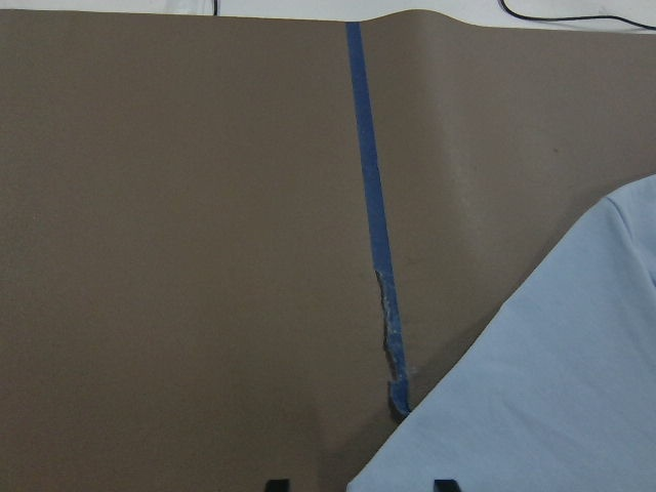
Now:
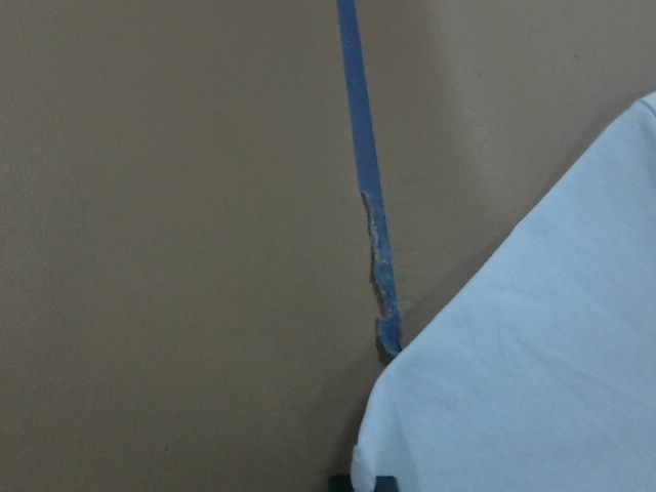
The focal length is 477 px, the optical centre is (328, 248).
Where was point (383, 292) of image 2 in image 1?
[394, 359]
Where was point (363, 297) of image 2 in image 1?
[378, 363]
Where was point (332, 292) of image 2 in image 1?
[352, 358]
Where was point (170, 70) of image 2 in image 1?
[213, 155]
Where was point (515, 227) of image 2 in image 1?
[502, 304]
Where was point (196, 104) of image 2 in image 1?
[235, 186]
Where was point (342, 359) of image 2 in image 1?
[361, 416]
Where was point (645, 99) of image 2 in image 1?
[610, 196]
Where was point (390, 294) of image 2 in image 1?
[399, 361]
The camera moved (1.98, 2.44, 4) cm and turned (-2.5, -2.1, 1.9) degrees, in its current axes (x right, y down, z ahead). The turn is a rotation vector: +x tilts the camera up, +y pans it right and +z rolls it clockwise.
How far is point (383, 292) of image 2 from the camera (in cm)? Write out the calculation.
Same point in image 1: (394, 359)
Lens distortion: small
With the camera's turn undone = (394, 359) rotated by (2.5, 2.1, -1.9) degrees = (415, 335)
Disparity in y = 335 - 292 = 43 px
Pixels from centre = 335 - 248 = 87 px
Depth = (focal length × move down - pixels from centre × move ahead) / disparity = (477 × 2.44 - 87 × 4) / 43 = (1163.88 - 348) / 43 = 815.88 / 43 = 19.0 cm
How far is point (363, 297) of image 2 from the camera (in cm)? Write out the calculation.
Same point in image 1: (378, 363)
Lens distortion: small
With the camera's turn undone = (378, 363) rotated by (2.5, 2.1, -1.9) degrees = (399, 340)
Disparity in y = 340 - 297 = 43 px
Pixels from centre = 340 - 248 = 92 px
Depth = (focal length × move down - pixels from centre × move ahead) / disparity = (477 × 2.44 - 92 × 4) / 43 = (1163.88 - 368) / 43 = 795.88 / 43 = 18.5 cm
